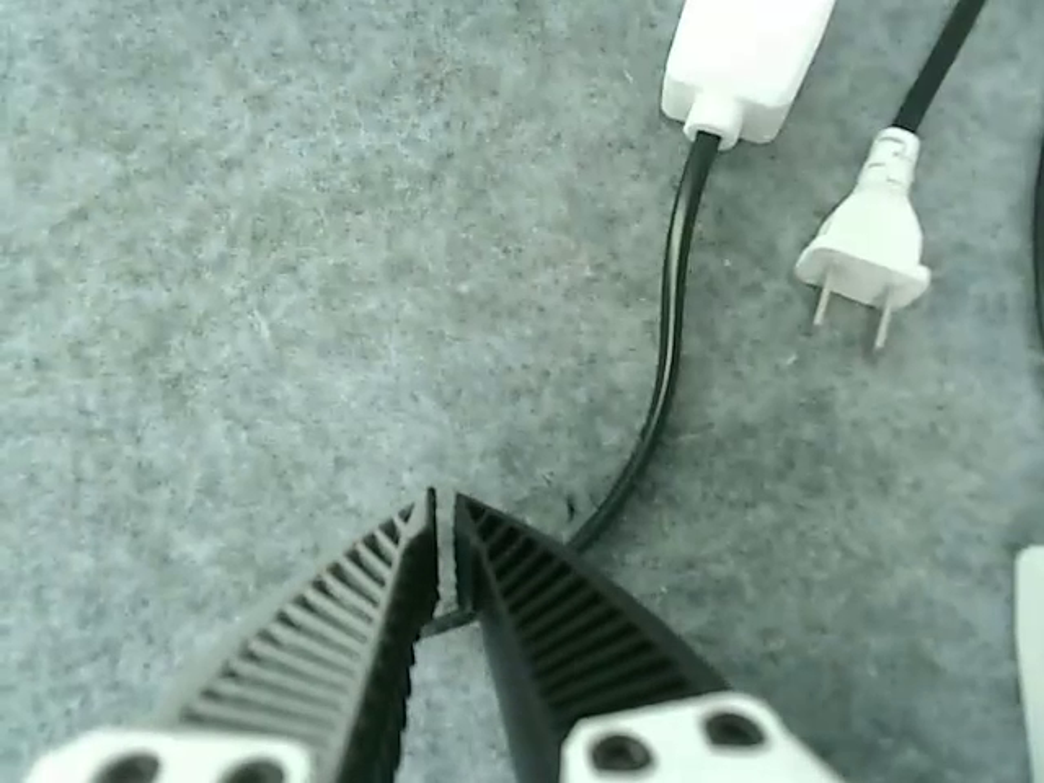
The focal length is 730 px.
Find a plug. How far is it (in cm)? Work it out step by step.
Position in the image: (865, 253)
Endpoints: (835, 210), (928, 270)
Apparent span = sqrt((928 - 835)**2 + (270 - 210)**2) = 111 px
Actual span ~ 2.1 cm
Distance from the camera = focal length * actual span / apparent span = 730 * 2.1 / 111 = 13.8 cm
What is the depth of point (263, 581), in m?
0.157
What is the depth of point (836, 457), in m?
0.151
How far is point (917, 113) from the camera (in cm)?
16.4
